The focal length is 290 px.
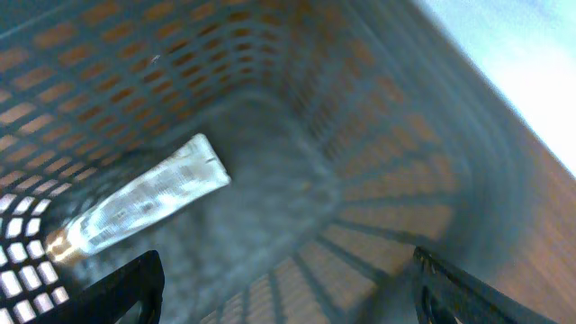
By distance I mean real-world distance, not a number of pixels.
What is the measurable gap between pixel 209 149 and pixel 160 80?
106mm

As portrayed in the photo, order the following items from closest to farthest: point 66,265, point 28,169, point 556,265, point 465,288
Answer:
point 465,288 < point 28,169 < point 66,265 < point 556,265

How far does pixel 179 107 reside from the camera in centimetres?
36.7

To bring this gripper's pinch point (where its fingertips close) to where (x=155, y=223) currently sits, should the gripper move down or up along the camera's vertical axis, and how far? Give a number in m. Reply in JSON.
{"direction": "down", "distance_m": 0.046}

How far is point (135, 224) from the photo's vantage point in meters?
0.353

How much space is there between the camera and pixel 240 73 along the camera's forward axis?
1.229 ft

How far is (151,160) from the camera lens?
39.8 centimetres

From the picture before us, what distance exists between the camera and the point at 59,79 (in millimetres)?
237

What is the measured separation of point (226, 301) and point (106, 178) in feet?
0.738

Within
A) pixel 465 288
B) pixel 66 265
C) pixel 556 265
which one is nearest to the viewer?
pixel 465 288

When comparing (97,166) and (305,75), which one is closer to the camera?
(305,75)

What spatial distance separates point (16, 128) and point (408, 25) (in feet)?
1.053

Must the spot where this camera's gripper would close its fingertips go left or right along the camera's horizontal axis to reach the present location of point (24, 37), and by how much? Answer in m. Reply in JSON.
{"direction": "left", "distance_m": 0.180}

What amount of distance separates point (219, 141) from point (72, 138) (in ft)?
0.541

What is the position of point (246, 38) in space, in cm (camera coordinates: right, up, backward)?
(-4.7, 13.8, -32.3)

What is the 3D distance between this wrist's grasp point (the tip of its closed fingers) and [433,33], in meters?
0.160

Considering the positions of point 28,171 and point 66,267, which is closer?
point 28,171

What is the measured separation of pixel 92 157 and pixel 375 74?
33.2 cm

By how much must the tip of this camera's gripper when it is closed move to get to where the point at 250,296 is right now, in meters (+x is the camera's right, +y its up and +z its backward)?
(-0.044, -0.124, -0.246)

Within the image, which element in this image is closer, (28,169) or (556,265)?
(28,169)

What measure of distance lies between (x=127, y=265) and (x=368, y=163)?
0.836 feet

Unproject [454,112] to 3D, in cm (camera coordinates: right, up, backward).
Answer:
(10.6, 3.2, -18.6)

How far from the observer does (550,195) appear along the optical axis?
45.0 cm

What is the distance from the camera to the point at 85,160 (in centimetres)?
34.3

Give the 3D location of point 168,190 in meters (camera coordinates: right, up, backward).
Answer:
(-0.149, -0.035, -0.362)

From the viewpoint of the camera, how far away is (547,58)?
40.0 cm

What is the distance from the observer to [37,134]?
270 mm
